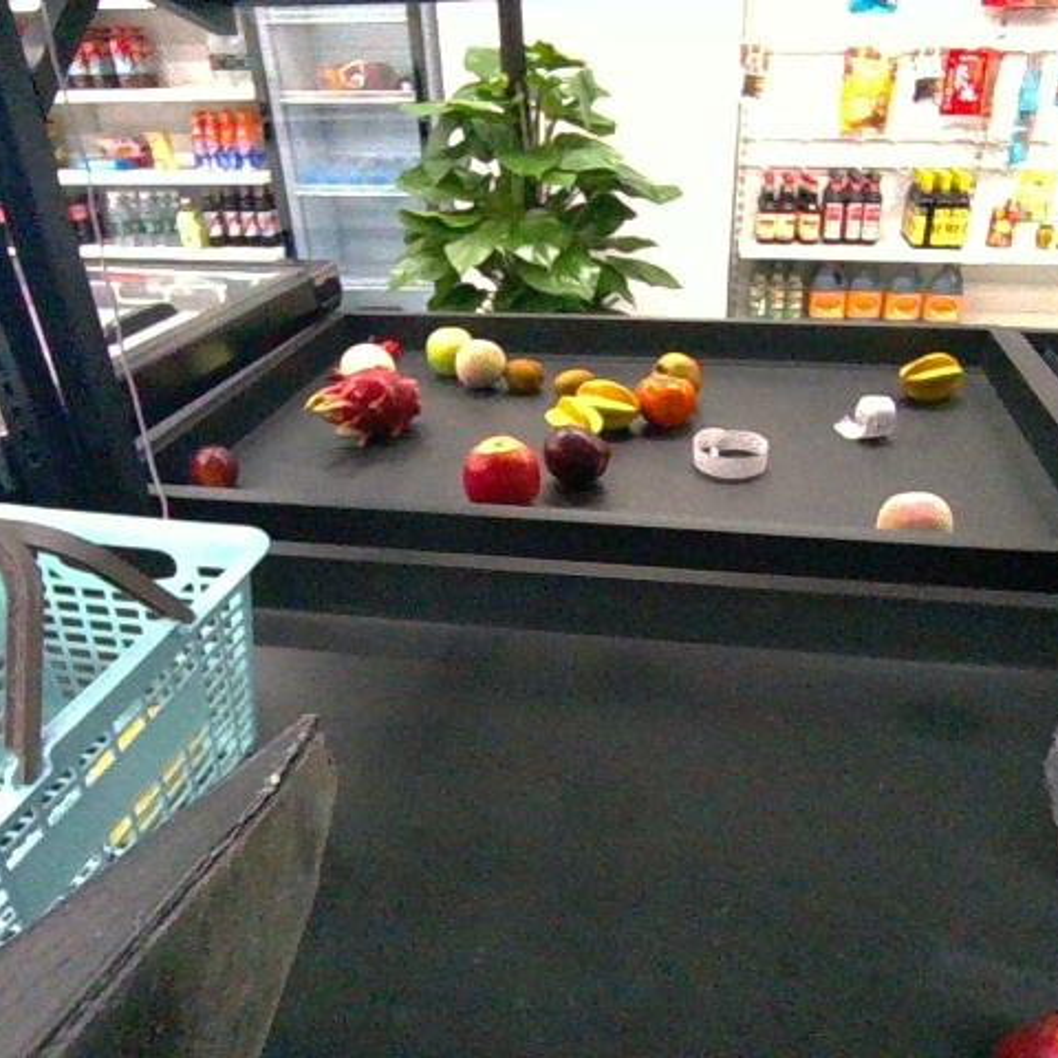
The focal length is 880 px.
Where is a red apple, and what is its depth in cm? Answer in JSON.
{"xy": [501, 463], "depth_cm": 107.5}
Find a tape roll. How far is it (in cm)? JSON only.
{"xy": [726, 452], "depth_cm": 119.4}
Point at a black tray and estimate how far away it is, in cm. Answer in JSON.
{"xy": [997, 450], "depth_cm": 118.8}
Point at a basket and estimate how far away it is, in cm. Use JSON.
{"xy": [7, 816], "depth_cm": 39.7}
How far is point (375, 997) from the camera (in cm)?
54.9
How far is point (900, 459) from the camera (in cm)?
117.4
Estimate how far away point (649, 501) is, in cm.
109.9
